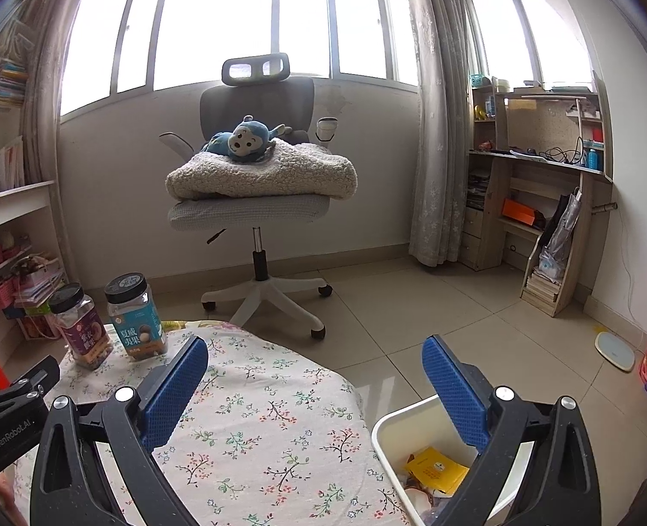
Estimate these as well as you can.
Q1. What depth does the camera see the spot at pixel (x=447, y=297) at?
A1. Close to 116 cm.

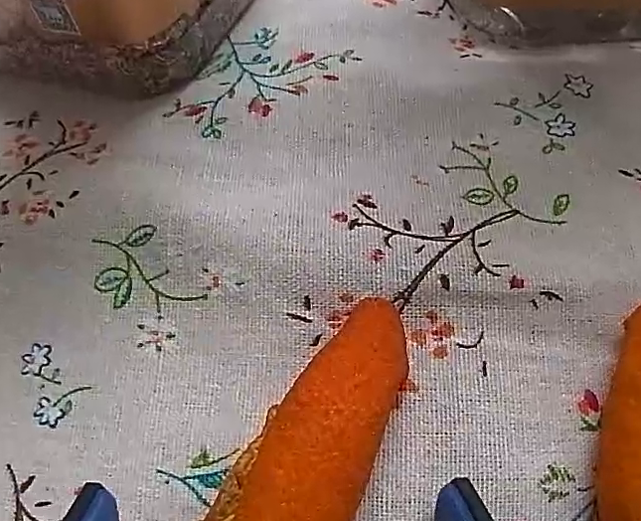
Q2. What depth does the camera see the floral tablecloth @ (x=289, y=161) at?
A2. Close to 16 cm.

